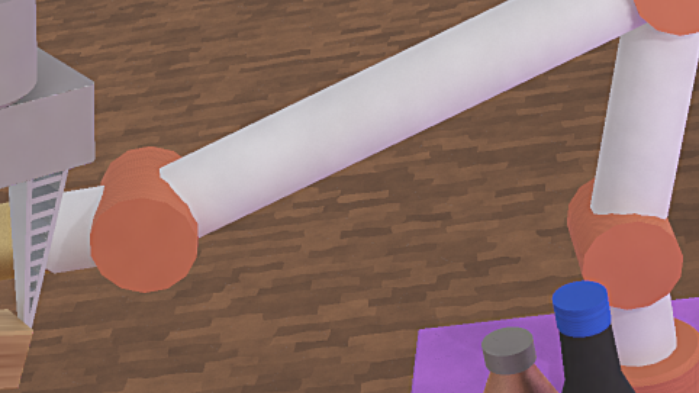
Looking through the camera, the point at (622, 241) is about 118.0 centimeters away.
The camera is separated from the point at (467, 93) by 111.6 centimeters.
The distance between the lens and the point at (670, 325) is 123.8 centimeters.
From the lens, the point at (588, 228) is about 119.7 centimeters away.
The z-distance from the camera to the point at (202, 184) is 111.5 centimeters.
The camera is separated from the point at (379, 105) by 111.0 centimeters.
